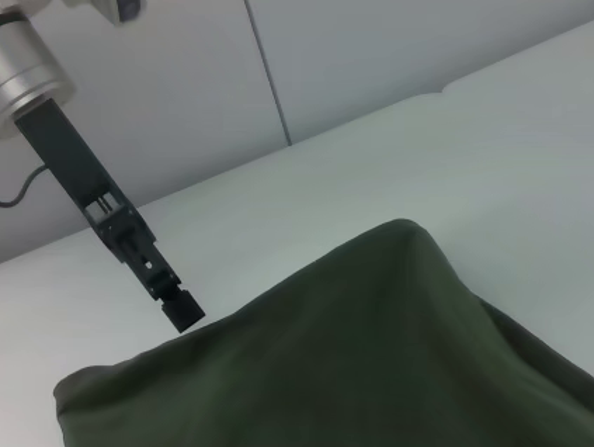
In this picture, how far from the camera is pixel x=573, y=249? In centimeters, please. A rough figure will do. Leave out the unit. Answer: 51
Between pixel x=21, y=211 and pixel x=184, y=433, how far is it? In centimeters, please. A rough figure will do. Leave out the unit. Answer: 45
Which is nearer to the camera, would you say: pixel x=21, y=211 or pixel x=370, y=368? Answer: pixel x=370, y=368
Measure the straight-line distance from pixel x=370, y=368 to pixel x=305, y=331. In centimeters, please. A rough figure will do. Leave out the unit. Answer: 6
